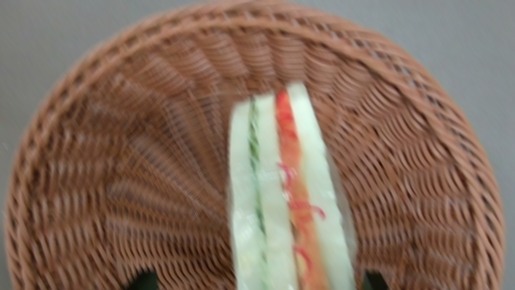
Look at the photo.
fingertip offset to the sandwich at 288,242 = Right 1.2 centimetres / up 2.2 centimetres / back 1.3 centimetres.
